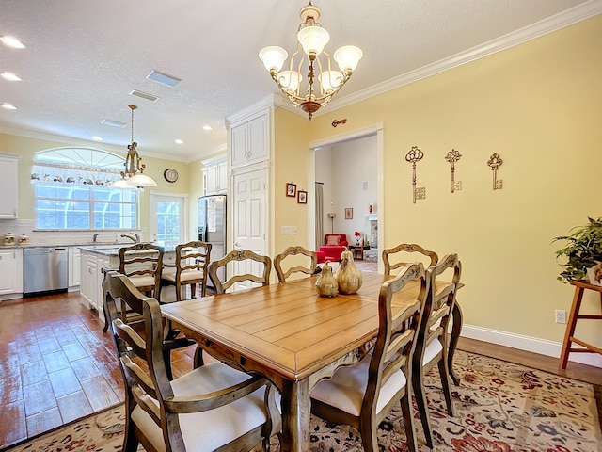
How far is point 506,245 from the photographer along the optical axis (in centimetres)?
284

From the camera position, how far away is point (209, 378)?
53.9 inches

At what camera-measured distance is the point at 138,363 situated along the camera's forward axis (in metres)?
2.54

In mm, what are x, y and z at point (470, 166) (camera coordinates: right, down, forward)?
(1760, -619, 3051)

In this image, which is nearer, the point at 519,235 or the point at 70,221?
the point at 519,235

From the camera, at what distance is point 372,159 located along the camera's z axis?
10.7 m

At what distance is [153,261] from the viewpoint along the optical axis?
3414 mm

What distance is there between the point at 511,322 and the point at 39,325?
523cm

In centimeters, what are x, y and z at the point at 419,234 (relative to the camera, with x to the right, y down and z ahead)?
(137, 9, 341)

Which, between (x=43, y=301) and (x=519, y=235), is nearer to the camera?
(x=519, y=235)

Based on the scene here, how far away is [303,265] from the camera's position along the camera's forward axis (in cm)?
474

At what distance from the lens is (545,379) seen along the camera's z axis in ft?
7.22

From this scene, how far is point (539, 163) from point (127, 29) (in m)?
3.91

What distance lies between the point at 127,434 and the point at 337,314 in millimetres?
1003

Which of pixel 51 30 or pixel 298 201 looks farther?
pixel 298 201

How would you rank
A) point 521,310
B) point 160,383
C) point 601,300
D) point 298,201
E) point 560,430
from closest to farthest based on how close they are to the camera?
1. point 160,383
2. point 560,430
3. point 601,300
4. point 521,310
5. point 298,201

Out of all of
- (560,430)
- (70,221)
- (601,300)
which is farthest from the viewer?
(70,221)

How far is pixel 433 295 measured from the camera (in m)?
1.43

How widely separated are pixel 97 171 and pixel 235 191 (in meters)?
3.65

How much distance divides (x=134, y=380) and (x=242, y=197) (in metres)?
3.64

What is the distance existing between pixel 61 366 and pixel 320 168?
991 cm

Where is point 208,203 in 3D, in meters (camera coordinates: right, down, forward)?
(-1.82, -0.43, 5.78)

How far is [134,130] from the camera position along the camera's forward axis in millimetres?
5395
